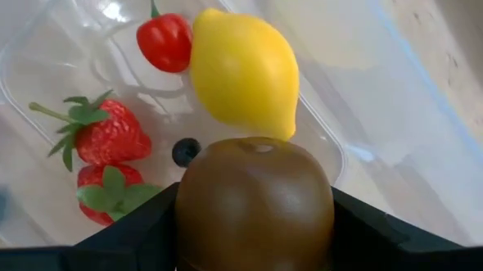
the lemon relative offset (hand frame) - Left 0.3 centimetres, up 5.0 centimetres, forward 1.1 centimetres
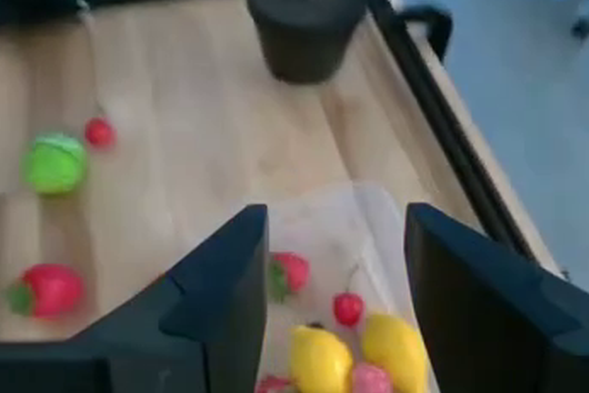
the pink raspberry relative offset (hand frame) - Right 4.2 centimetres, down 21.8 centimetres, forward 17.2 centimetres
